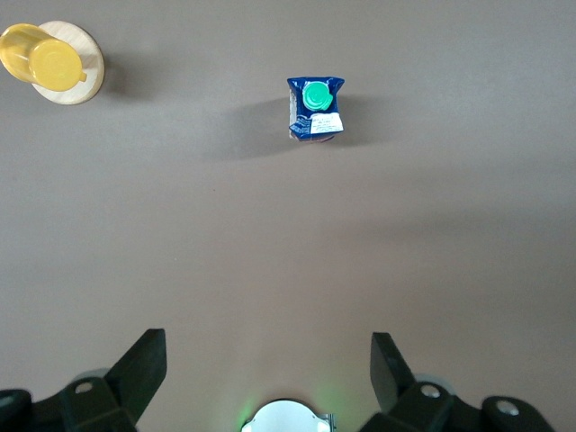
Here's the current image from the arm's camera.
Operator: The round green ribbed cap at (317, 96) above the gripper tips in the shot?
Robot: yes
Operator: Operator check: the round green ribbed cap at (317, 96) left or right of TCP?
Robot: right
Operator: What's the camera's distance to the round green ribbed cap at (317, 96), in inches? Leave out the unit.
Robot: 16.0
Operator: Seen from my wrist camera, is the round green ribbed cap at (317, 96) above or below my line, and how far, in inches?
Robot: 7.2 up
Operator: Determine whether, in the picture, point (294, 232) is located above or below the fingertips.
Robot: above
